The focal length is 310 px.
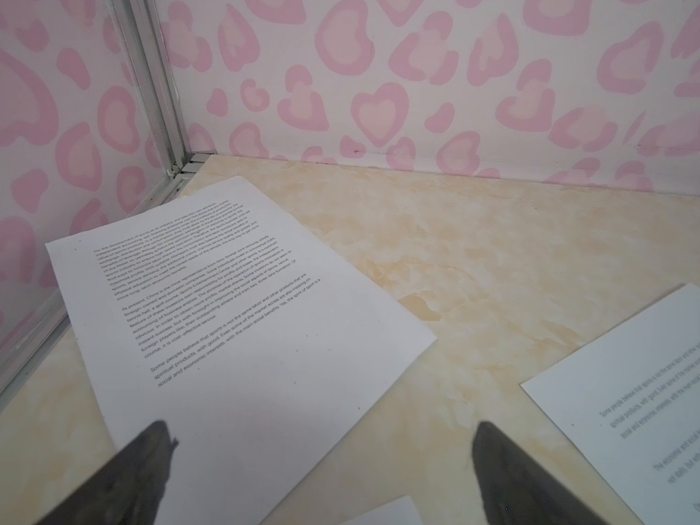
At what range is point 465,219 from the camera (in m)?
0.356

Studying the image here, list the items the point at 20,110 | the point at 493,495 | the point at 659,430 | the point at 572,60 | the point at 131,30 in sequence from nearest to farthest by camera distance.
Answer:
the point at 493,495, the point at 659,430, the point at 20,110, the point at 131,30, the point at 572,60

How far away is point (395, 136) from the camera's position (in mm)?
431

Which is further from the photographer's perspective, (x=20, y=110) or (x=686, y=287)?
(x=686, y=287)

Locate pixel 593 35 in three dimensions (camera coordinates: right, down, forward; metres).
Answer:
(0.255, -0.225, 0.358)

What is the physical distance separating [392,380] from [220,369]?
119 mm

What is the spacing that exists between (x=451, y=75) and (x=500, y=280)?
0.789ft

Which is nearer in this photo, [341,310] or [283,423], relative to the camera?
[283,423]

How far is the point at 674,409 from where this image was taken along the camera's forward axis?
0.226 meters

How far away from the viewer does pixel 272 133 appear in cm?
43.5

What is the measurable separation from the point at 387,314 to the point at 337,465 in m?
0.109

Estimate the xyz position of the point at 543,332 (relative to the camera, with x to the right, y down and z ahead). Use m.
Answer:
(0.147, 0.051, 0.258)

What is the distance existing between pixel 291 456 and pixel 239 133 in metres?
0.399

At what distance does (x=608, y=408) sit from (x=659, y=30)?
1.215ft

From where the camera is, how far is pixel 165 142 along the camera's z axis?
418 mm

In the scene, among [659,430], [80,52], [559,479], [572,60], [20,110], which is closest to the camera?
[559,479]

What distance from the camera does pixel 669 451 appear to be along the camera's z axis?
20.7 cm

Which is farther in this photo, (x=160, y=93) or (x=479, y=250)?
(x=160, y=93)

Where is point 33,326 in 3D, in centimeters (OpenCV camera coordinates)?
(-29.1, 5.5, 26.0)

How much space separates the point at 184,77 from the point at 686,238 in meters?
0.603

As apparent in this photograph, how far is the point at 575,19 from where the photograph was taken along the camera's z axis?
0.350 metres

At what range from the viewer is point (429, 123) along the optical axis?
0.419 m

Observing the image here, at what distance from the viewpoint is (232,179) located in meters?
0.376
